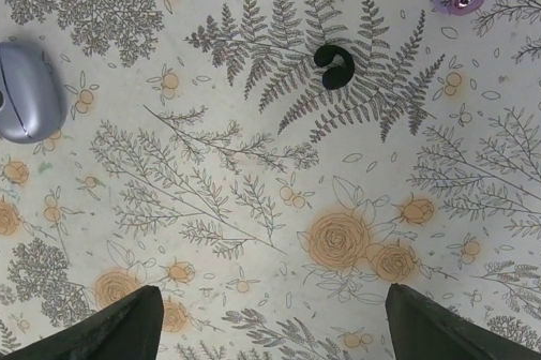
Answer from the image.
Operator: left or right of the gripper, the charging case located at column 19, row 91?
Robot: left
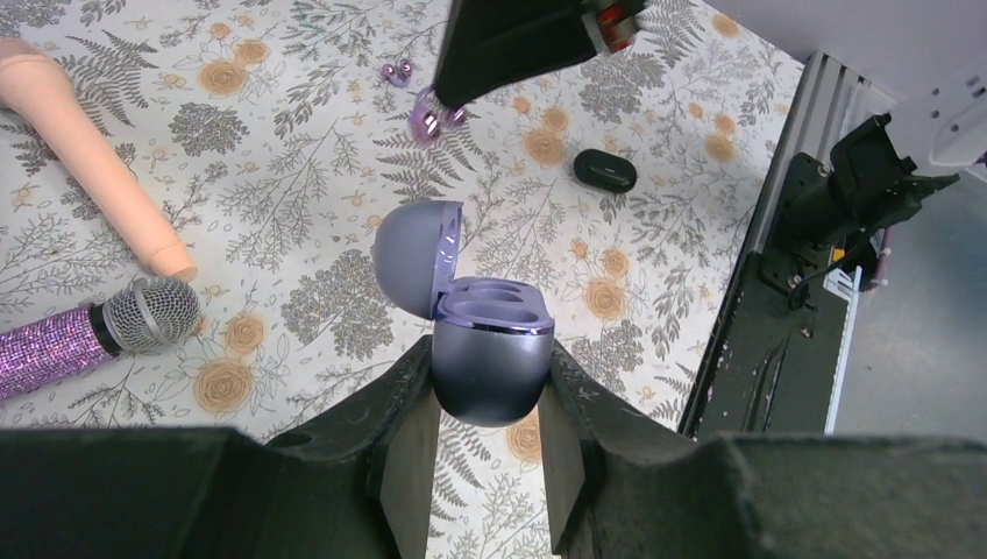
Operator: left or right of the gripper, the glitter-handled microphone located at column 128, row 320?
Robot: left
